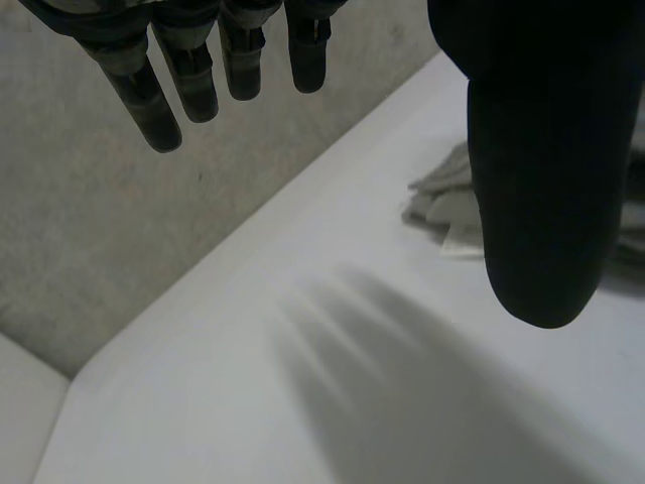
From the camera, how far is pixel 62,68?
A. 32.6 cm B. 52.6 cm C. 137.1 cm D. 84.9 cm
B
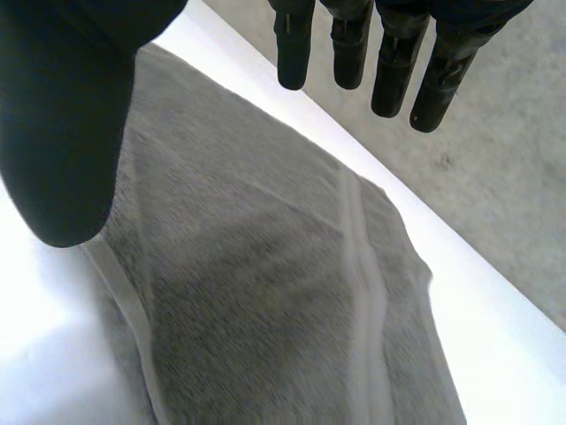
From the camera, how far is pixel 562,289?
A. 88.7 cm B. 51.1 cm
B
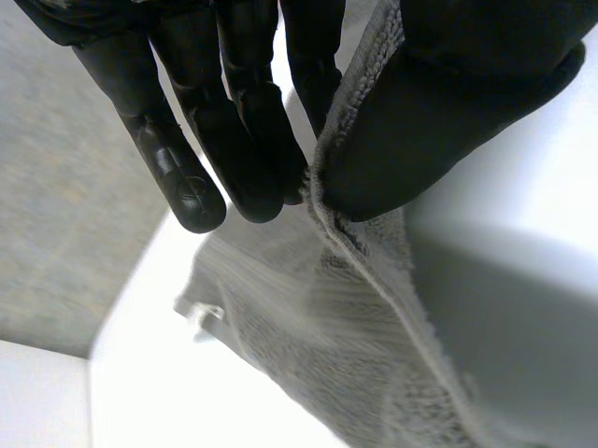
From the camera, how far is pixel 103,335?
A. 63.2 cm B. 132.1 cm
A
